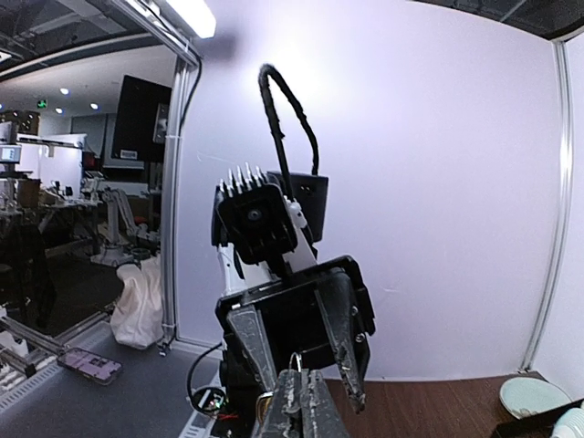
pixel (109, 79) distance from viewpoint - 3521 millimetres
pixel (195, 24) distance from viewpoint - 516 millimetres
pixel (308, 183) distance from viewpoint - 254 millimetres
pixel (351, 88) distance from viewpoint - 651 millimetres
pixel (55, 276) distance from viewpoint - 2501 millimetres
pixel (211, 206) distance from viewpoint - 706 millimetres
